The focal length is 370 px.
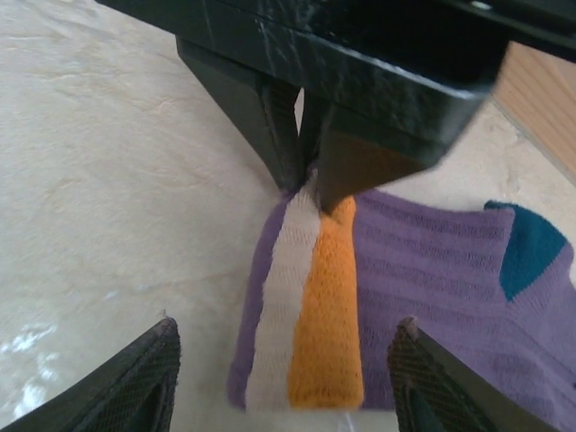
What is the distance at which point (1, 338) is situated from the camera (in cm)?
10.8

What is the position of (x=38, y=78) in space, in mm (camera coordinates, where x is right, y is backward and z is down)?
(-94, -138, -52)

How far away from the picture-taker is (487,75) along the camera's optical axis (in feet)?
0.162

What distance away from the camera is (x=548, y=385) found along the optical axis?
5.80 inches

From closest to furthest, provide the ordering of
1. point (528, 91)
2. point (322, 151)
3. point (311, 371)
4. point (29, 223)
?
point (322, 151) → point (311, 371) → point (29, 223) → point (528, 91)

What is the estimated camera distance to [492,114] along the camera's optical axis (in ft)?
0.734

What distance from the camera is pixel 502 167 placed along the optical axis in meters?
0.210

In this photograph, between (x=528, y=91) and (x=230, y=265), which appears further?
(x=528, y=91)

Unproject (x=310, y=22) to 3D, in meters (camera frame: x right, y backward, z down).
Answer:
(0.003, -0.051, -0.026)

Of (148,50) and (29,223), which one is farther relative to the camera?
(148,50)

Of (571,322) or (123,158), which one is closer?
(123,158)

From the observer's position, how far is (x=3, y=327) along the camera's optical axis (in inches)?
4.29

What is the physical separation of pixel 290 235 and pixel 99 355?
7.0 centimetres

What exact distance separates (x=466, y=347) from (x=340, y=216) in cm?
8.0

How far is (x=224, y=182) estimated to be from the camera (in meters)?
0.149

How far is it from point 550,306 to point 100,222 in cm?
19.0

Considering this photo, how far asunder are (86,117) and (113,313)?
74 millimetres

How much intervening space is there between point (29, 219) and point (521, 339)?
0.193m

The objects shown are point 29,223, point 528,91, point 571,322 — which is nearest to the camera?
point 29,223

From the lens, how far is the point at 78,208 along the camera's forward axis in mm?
127

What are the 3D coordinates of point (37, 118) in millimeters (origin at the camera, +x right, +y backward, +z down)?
(-91, -133, -35)

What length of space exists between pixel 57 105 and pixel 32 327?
8.0 cm

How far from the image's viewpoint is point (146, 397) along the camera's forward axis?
7.8cm
